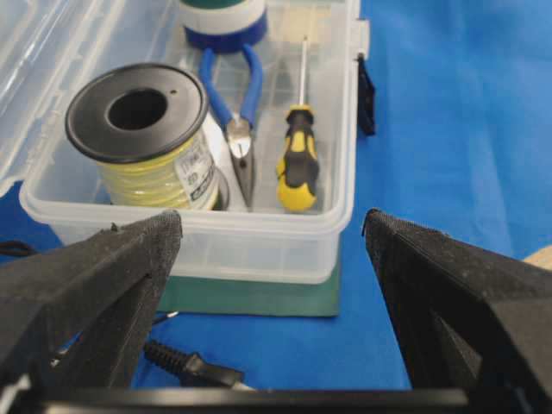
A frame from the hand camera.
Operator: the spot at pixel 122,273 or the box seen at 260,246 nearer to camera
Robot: Closer: the spot at pixel 122,273
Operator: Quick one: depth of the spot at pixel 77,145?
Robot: Roughly 299 millimetres.
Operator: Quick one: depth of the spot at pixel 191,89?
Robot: Roughly 320 millimetres.
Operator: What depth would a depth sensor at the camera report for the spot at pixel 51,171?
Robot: About 319 millimetres from the camera.
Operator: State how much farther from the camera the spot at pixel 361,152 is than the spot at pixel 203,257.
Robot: The spot at pixel 361,152 is 82 millimetres farther back.
